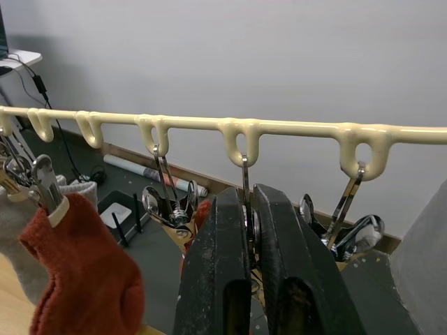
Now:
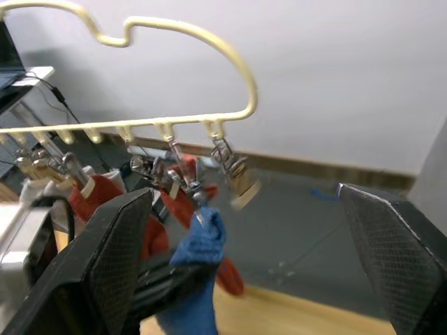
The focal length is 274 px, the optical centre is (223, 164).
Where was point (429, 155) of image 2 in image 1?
[418, 221]
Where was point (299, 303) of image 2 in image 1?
out of view
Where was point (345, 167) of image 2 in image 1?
[329, 218]
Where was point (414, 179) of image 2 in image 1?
[399, 241]
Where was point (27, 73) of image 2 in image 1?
[10, 55]
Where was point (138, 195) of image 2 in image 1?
on the gripper
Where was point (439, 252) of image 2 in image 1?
on the gripper
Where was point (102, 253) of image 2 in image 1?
on the gripper
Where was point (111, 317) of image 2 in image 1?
on the gripper
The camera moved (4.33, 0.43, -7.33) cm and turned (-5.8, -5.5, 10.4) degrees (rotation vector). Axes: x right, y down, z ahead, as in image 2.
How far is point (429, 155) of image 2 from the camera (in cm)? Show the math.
In image 1: (418, 221)
Lens distortion: small
Corrected for the turn = (418, 221) rotated by (5.8, 5.5, -10.4) degrees = (464, 155)
Parallax in x = 464 − 429 = 35 px
Pixels from centre = 464 − 223 = 241 px
Depth = (focal length × move right − pixels from centre × move ahead) ÷ parallax = (274 × 4.33 − 241 × (-7.33)) ÷ 35 = (1186.42 − (-1766.53)) ÷ 35 = 2952.95 ÷ 35 = 84.4 cm
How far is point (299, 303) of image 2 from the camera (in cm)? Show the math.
In image 1: out of view, so can't triangulate
Estimated depth ≈ 32.4 cm
